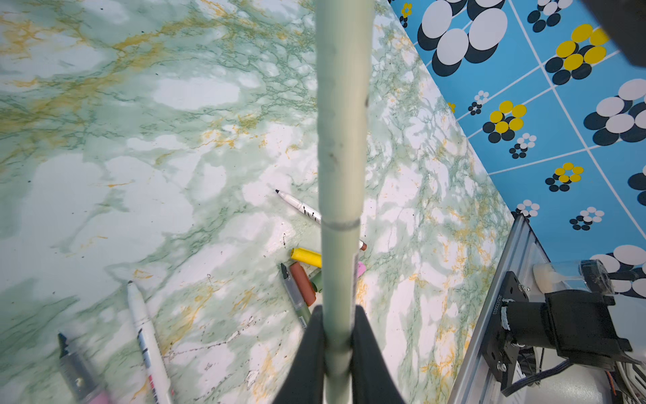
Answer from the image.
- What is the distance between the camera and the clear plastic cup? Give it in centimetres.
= 44.9
